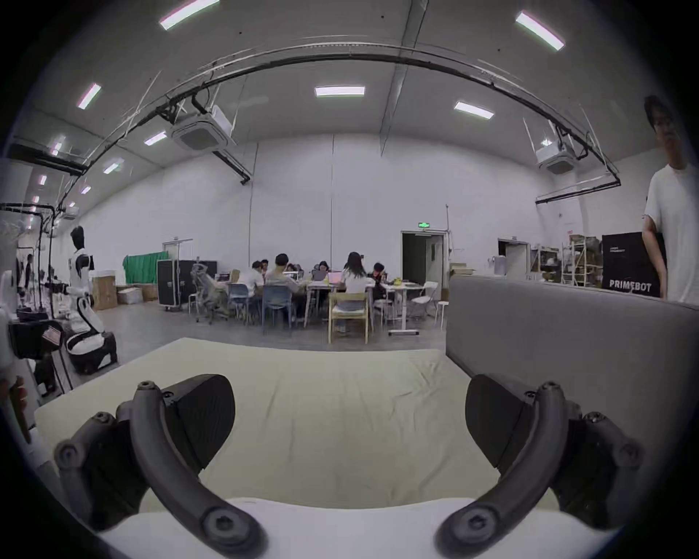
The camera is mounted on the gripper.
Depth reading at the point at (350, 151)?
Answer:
5.87 meters.
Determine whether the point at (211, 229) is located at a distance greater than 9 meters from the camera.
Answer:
No.
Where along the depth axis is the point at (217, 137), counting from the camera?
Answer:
2.55 meters.
